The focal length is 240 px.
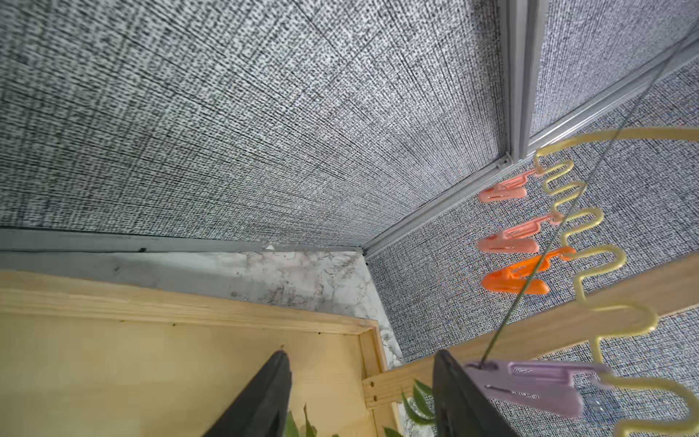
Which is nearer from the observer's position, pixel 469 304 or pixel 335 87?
pixel 335 87

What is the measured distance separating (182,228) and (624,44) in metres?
0.753

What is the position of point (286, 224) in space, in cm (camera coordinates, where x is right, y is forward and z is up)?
(-13.4, 46.7, -0.4)

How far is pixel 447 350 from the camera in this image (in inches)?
15.63

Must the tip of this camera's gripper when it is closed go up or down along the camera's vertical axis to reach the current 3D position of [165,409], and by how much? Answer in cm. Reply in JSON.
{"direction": "down", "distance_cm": 12.1}

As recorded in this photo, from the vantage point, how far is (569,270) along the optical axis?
539 millimetres

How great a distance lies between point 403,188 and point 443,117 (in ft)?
0.622

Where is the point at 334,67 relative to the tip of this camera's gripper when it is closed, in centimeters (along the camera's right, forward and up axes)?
(-2.3, 15.4, 19.8)

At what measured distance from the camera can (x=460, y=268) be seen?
653 millimetres

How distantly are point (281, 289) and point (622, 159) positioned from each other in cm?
73.6

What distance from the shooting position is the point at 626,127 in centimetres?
52.0

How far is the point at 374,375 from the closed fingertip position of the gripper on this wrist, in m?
0.434

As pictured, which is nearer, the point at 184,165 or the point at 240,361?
the point at 184,165

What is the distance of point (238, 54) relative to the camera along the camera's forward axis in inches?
8.06

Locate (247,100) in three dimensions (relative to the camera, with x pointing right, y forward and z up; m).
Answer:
(-0.109, 0.240, 0.113)

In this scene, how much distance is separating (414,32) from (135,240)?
39.9cm

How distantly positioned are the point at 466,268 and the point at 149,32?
27.02 inches

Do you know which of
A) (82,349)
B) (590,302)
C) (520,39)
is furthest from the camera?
(590,302)

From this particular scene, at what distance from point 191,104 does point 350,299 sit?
45.8 centimetres

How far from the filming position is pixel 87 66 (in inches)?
6.81

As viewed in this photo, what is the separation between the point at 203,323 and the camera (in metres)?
0.296

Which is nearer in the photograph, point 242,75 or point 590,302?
point 242,75

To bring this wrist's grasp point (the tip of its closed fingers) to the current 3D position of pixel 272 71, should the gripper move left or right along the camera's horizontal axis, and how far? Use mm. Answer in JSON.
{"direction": "left", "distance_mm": 79}

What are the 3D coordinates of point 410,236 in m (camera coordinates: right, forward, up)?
(0.161, 0.729, -0.039)

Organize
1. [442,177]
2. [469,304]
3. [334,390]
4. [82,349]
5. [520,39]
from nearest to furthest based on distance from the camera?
1. [82,349]
2. [520,39]
3. [334,390]
4. [442,177]
5. [469,304]

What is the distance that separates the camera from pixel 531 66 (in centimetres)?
29.7

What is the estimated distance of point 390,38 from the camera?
0.806 feet
